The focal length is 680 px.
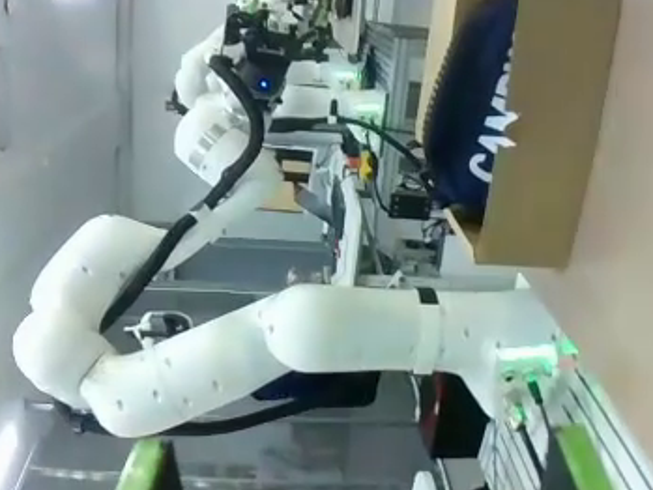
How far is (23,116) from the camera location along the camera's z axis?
344.9cm

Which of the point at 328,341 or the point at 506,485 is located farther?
the point at 506,485

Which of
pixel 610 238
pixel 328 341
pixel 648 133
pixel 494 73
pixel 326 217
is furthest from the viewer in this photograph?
pixel 326 217

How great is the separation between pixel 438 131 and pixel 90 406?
57.8cm

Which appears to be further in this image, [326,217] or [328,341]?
[326,217]

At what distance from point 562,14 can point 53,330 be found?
28.16 inches

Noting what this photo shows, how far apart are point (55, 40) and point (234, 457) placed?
286.1cm

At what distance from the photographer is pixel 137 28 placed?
5.422 meters

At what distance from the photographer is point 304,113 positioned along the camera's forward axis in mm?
2519

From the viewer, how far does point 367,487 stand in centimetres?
401.0

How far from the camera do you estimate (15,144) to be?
3.400 metres

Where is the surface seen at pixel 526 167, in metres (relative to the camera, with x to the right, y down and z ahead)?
(0.160, -0.063, 0.519)

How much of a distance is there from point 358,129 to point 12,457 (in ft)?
8.844

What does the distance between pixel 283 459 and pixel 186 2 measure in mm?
3797

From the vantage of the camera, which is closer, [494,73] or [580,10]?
[580,10]

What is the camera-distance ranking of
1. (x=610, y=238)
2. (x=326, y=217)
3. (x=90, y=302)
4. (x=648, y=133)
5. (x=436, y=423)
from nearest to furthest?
(x=648, y=133), (x=610, y=238), (x=90, y=302), (x=436, y=423), (x=326, y=217)

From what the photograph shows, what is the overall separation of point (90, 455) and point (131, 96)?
10.354 feet

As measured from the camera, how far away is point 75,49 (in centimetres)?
419.0

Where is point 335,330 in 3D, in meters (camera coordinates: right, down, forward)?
(0.011, 0.101, 0.794)

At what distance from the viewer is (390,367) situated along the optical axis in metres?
0.844

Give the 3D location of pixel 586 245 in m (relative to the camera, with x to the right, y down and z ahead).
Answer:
(0.213, 0.000, 0.523)

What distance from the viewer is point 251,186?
1014mm

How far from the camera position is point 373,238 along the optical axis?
2.745 meters
